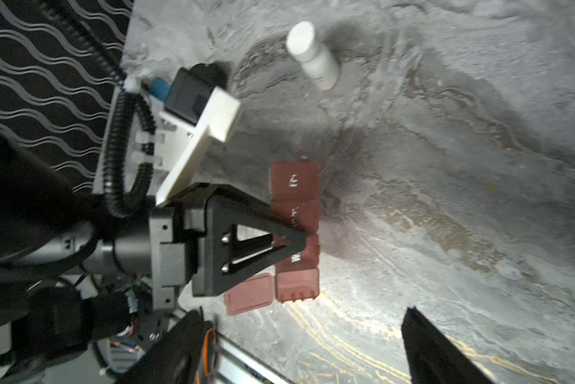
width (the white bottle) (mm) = 33
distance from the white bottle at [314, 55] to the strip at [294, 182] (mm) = 132
